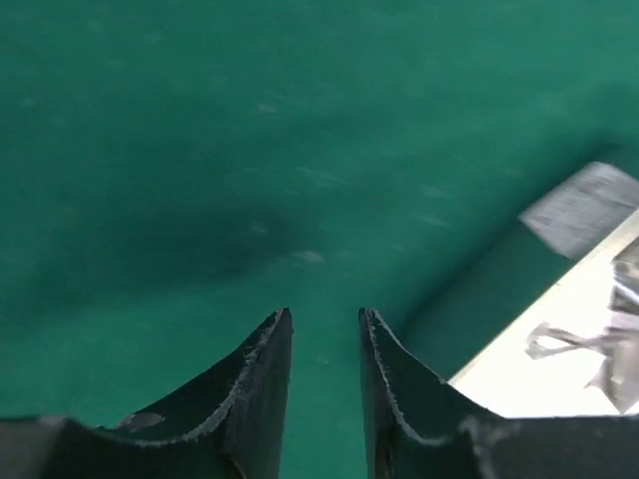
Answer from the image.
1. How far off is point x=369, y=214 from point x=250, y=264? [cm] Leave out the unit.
4.4
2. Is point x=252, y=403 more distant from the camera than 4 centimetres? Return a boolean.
true
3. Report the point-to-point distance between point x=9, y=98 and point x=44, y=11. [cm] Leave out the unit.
2.2
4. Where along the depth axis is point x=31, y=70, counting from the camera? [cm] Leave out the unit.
11.9
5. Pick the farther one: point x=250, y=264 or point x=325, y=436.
point x=325, y=436
